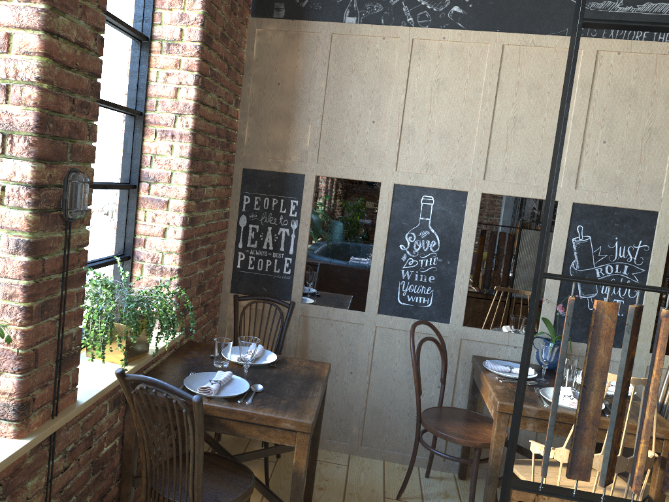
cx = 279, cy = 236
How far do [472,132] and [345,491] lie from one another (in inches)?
81.6

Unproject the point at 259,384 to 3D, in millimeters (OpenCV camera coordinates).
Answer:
(-88, 633, 2466)

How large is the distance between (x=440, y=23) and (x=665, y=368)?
7.43ft

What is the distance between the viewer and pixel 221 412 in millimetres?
2192

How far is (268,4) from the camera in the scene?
3.38m

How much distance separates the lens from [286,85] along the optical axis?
3.38 meters

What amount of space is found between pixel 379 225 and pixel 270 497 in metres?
1.63

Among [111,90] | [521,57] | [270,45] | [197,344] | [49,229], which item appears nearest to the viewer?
[49,229]

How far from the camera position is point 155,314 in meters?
2.31

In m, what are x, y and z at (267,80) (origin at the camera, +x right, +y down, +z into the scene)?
(-0.07, -0.92, 3.40)

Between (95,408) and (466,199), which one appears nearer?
(95,408)

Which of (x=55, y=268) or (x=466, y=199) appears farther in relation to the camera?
(x=466, y=199)

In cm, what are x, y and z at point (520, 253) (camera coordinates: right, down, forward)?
(135, 10, 322)

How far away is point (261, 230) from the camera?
3.47 m

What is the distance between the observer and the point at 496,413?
2.59 metres

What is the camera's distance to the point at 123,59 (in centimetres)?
253

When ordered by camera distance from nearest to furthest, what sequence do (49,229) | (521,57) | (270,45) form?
(49,229) < (521,57) < (270,45)

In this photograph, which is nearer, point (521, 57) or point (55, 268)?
point (55, 268)

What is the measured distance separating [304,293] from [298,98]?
3.78 feet

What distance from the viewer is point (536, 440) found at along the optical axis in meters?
3.29

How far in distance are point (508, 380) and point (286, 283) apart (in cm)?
133

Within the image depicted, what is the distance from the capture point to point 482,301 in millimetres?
3279

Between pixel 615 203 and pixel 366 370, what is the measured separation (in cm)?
165
